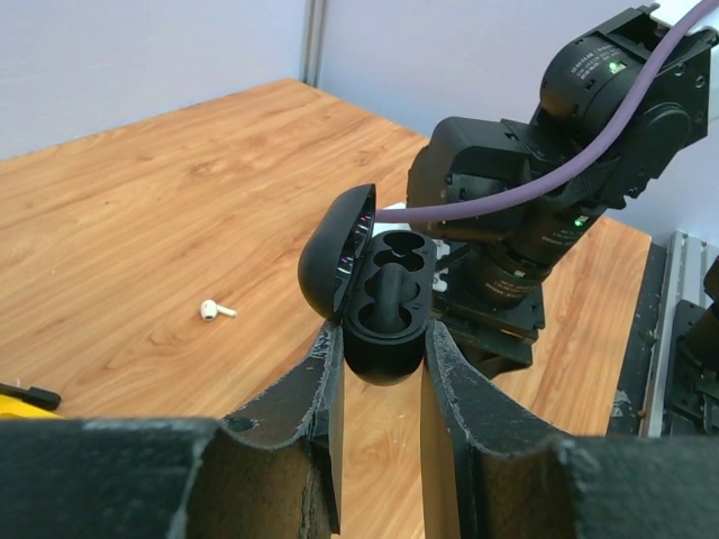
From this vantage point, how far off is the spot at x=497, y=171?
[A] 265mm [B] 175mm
A
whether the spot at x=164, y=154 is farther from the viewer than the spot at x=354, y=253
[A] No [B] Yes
B
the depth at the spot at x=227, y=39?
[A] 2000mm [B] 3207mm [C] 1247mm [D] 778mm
D
